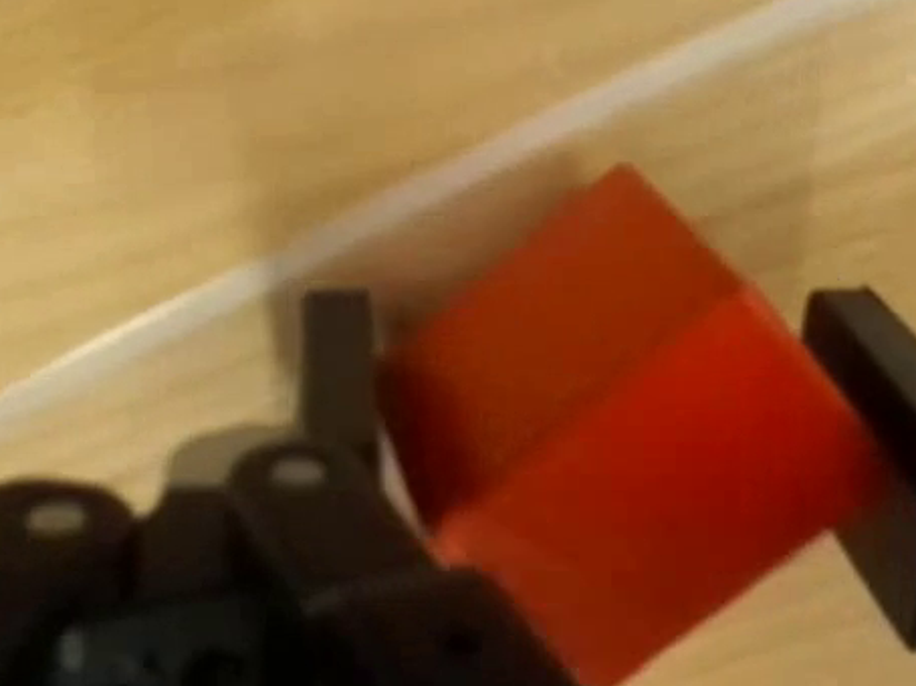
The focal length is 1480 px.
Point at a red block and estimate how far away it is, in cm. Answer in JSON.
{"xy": [636, 446], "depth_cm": 13.7}
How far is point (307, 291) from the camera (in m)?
0.163
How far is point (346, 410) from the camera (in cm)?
13.7
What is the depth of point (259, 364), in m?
0.166
